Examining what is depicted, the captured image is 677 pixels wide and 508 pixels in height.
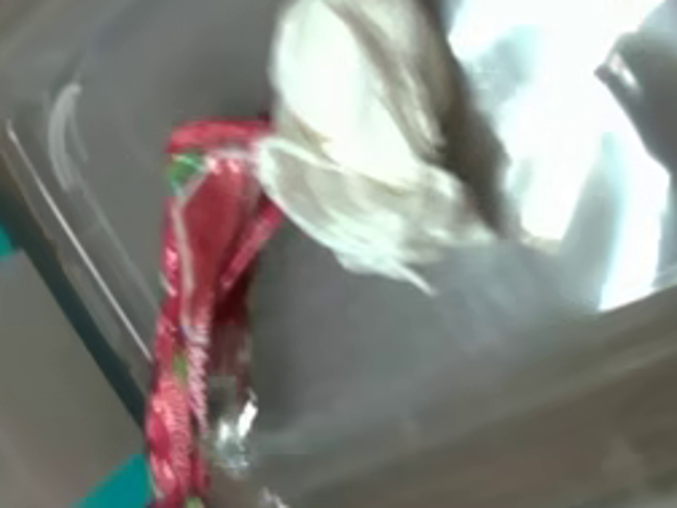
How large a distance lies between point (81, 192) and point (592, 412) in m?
0.191

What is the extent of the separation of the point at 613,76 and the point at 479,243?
6.1 centimetres

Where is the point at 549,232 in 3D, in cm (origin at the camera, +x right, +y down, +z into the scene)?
(6.2, -0.6, 25.8)

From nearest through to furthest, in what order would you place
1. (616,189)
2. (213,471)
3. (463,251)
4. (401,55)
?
(401,55) → (616,189) → (463,251) → (213,471)

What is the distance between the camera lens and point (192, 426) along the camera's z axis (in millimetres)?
272

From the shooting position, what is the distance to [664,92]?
233mm

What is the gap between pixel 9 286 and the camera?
0.950 ft

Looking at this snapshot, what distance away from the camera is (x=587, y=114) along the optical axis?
0.798 feet

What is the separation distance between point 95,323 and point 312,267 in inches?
3.41

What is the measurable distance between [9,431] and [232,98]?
0.408 feet

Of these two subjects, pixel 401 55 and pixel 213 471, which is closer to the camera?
pixel 401 55

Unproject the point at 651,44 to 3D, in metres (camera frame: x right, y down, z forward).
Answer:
(0.083, -0.056, 0.231)

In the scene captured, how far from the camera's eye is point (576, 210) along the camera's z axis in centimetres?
25.3

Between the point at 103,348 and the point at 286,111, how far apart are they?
13.3cm

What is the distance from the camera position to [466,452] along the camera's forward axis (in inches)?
11.57

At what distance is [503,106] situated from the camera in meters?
0.251

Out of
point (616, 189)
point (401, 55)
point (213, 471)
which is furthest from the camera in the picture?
point (213, 471)

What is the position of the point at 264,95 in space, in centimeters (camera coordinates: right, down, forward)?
(-2.3, -5.0, 27.7)

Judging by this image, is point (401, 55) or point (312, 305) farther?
point (312, 305)

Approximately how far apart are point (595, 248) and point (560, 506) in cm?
9.1

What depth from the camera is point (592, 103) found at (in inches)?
9.52

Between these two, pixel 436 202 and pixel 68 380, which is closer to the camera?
pixel 436 202

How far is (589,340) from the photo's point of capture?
26.4cm
